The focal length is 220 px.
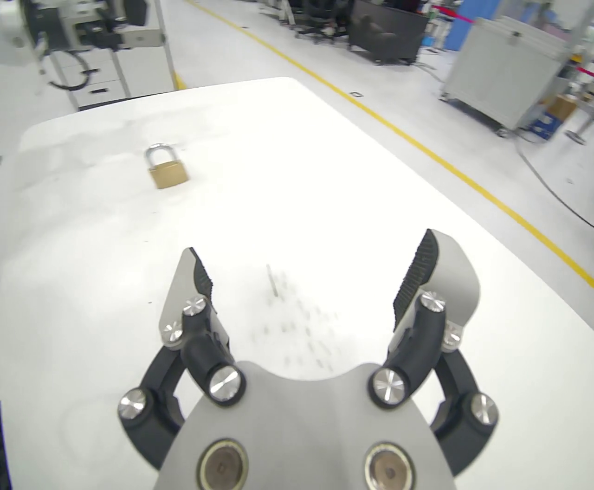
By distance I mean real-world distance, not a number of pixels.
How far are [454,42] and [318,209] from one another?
20.409 feet

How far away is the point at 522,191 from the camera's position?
1.66 m

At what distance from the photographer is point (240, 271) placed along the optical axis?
0.811 ft

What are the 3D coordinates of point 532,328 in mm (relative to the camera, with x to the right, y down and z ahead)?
(273, 112, 244)

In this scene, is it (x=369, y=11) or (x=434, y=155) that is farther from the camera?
(x=369, y=11)

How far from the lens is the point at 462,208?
1.45 metres

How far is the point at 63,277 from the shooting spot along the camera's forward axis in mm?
223

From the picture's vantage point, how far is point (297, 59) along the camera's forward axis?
9.267 feet

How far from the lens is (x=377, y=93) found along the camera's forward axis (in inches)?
97.10

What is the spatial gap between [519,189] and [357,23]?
307.7cm

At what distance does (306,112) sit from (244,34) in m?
3.94

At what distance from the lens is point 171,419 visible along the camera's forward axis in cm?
6.4

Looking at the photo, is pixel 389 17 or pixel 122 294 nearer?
pixel 122 294

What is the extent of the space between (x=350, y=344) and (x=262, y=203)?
207 mm

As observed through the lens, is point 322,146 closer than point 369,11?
Yes

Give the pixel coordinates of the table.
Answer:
(168, 170)

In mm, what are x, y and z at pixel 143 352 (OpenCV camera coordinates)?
(-144, 109, 191)

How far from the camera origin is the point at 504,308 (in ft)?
0.84
